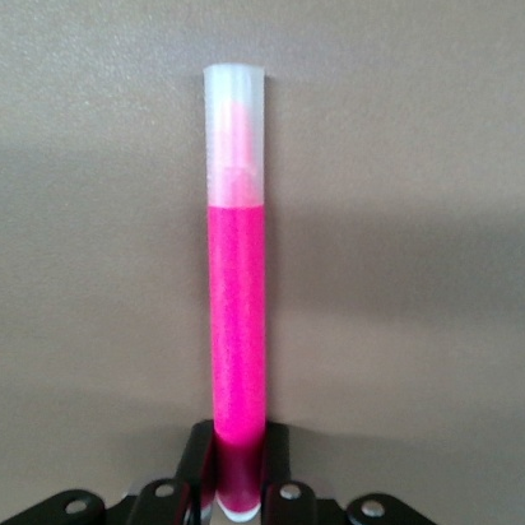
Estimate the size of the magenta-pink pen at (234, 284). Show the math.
Physical span ≈ 12.8 cm
Opposite edges: (233, 64), (237, 520)
Span in the image = √((237 − 233)² + (520 − 64)²) = 456 px
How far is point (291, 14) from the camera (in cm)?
12.6
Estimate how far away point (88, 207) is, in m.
0.14
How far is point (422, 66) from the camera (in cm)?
12.7
